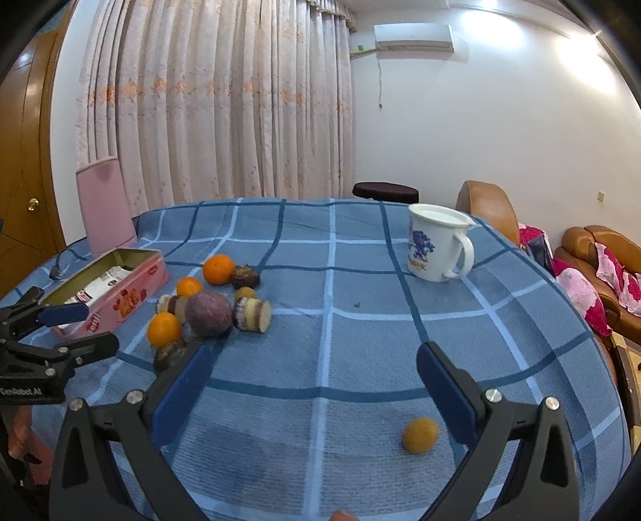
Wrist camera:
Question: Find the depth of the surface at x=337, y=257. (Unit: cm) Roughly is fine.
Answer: 39 cm

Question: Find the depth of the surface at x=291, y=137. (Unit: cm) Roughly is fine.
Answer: 169 cm

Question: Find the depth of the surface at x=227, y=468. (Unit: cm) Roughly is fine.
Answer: 12 cm

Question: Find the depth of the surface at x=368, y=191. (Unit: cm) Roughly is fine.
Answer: 201 cm

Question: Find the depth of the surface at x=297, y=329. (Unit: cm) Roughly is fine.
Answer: 24 cm

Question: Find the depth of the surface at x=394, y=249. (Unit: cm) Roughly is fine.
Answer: 42 cm

